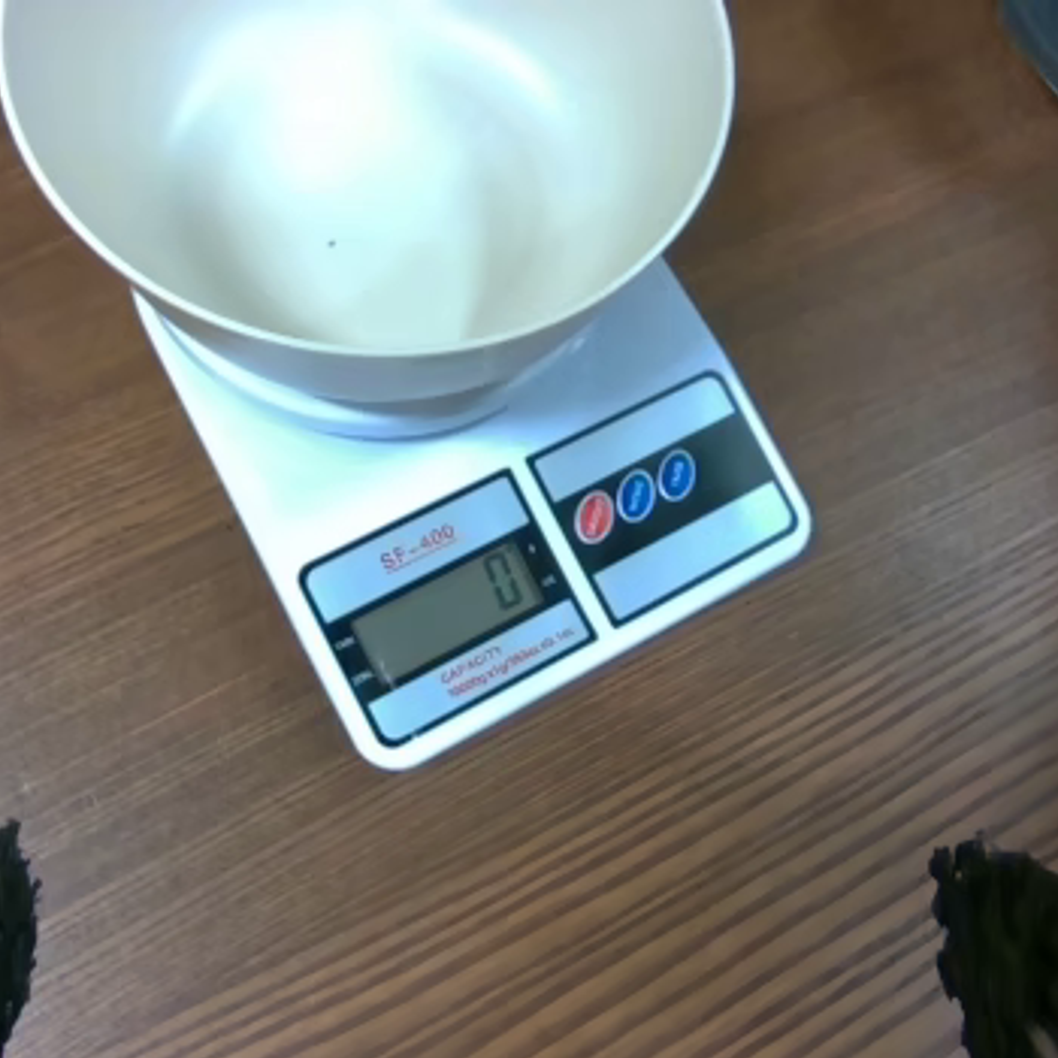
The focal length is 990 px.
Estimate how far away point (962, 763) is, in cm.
30.0
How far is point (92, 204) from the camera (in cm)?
22.3
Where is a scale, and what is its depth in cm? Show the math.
Position in the image: (503, 527)
Edge pixels: (256, 545), (697, 313)
Size in the image = sqrt((697 - 256)^2 + (545 - 313)^2) = 498 px
Physical size ≈ 15.0 cm
Depth = focal length * physical size / size in the image = 990 * 15.0 / 498 = 29.8 cm
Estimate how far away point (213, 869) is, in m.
0.266
